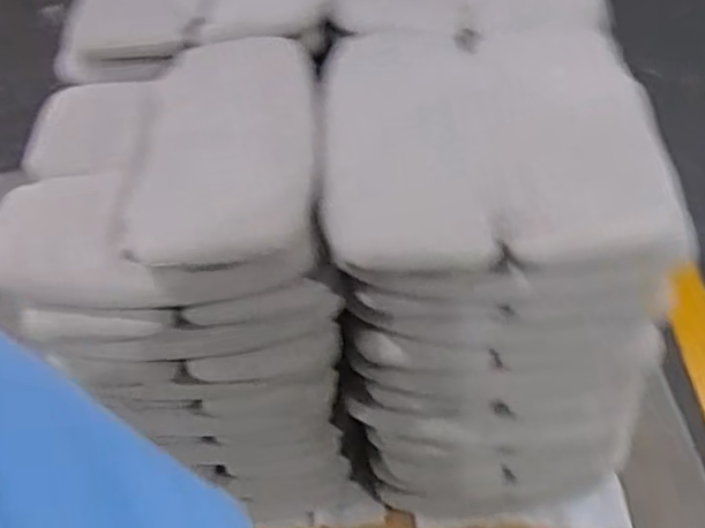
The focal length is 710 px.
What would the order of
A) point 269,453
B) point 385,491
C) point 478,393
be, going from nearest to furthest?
point 478,393, point 269,453, point 385,491

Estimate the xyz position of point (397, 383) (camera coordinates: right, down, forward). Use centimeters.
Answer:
(6.5, 17.5, 104.4)

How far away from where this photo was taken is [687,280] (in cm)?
178.1

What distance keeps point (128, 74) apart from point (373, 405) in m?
0.65

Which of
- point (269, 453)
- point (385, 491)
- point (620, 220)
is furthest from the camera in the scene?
point (385, 491)

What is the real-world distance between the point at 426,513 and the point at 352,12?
3.029ft

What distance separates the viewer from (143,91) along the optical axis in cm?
110.1

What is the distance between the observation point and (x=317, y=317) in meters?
0.94

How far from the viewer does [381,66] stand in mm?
991

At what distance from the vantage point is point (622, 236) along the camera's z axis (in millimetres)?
808

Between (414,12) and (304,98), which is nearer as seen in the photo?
(304,98)

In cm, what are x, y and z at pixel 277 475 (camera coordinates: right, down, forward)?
(-13.0, 36.5, 120.9)

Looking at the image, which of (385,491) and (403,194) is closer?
(403,194)

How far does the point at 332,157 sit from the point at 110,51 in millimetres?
479

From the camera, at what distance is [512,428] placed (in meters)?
1.08

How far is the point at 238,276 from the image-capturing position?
838 millimetres

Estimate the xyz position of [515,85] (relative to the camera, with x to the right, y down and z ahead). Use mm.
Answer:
(205, -226, 922)

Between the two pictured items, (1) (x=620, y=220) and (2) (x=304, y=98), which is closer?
(1) (x=620, y=220)

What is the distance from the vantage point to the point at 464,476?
1.20 meters

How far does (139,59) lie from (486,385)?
0.73 metres

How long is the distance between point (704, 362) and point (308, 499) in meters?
1.08

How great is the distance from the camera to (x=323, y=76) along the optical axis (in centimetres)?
101.4

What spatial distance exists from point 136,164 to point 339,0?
0.52 meters
